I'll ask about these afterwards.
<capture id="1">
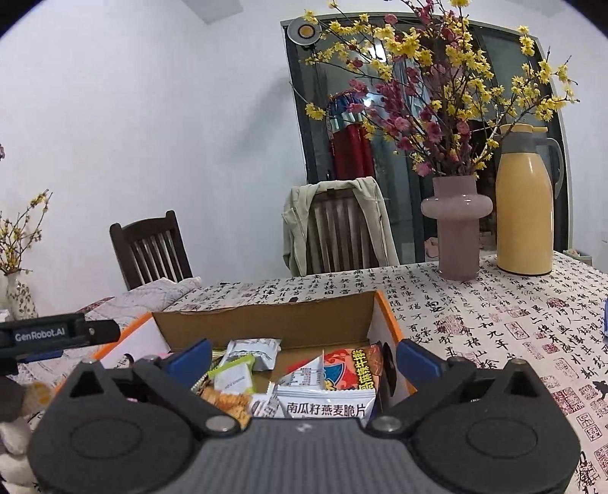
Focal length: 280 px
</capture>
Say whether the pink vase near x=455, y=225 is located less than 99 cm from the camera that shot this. Yep
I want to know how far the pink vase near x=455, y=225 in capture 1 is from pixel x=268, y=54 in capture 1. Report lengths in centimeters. Approx. 200.0 cm
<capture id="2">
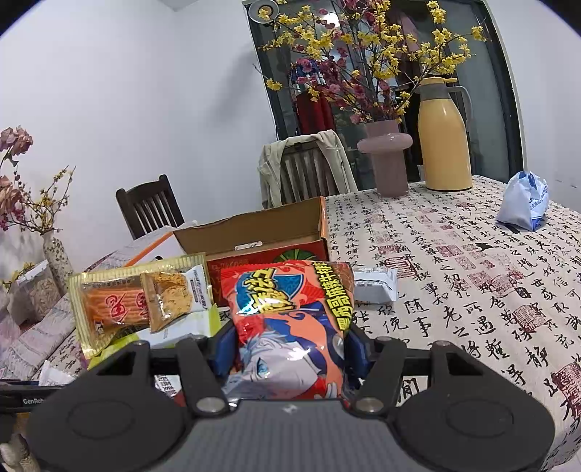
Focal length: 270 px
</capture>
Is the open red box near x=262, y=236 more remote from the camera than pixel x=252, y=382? Yep
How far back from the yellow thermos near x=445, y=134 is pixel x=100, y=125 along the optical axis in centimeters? Approx. 30.1 cm
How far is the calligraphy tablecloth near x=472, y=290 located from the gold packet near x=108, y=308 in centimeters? Approx. 39.3 cm
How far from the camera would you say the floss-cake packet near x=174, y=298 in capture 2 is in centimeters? Approx. 25.8 cm
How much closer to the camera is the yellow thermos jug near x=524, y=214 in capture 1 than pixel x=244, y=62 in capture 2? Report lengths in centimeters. 128.1 cm
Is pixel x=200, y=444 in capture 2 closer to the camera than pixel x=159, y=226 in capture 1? Yep
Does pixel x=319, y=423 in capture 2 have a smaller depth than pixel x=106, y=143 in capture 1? Yep
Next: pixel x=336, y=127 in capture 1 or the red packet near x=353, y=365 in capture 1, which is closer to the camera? The red packet near x=353, y=365 in capture 1
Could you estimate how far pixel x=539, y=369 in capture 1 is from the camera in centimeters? Approx. 21.4 cm
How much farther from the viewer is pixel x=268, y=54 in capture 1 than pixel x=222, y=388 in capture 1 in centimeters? Approx. 136.5 cm
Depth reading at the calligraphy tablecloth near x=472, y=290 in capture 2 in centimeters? Approx. 24.5 cm
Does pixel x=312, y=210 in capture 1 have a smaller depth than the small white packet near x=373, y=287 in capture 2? Nope
